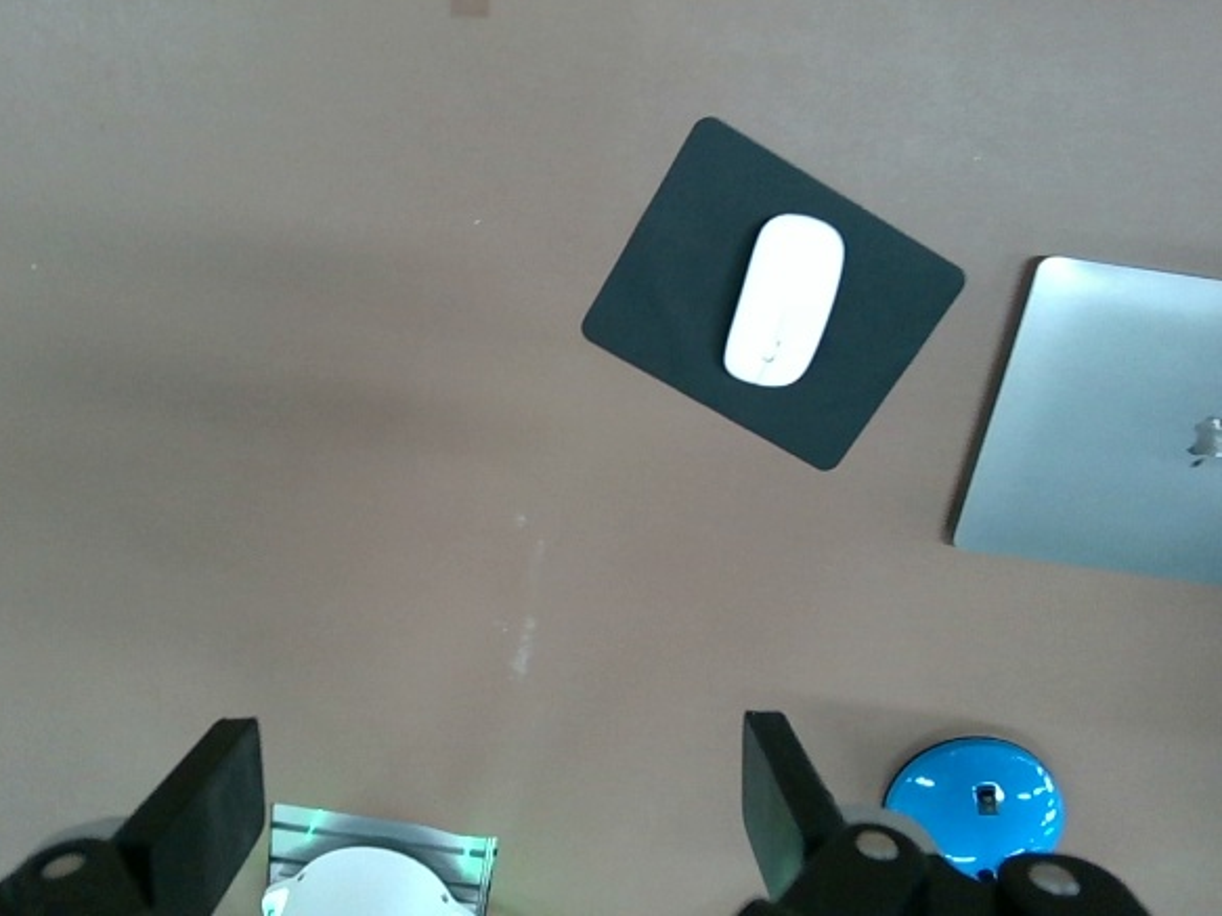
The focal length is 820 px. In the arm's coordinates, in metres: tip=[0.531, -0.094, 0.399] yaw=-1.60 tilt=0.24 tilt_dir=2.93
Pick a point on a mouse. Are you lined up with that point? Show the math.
Mouse: pixel (782, 300)
Going straight down, the gripper lands at: (568, 317)
Gap right in the image ~ 0.141 m
Gap up in the image ~ 0.013 m
Image right, in the arm's axes = (cos(yaw), sin(yaw)) = (cos(-1.60), sin(-1.60)) = (-0.029, -1.000)
Image up, in the arm's axes = (-sin(yaw), cos(yaw)) = (1.000, -0.029)
Move = gap right * image right + gap up * image up = 0.141 * (-0.029, -1.000) + 0.013 * (1.000, -0.029) = (0.009, -0.141) m
Target = tip + move = (0.531, -0.094) + (0.009, -0.141) = (0.540, -0.235) m
Length of the move = sqrt(0.009**2 + (-0.141)**2) = 0.141 m
Lined up (within 0.02 m)? 0.141 >= 0.02, so no
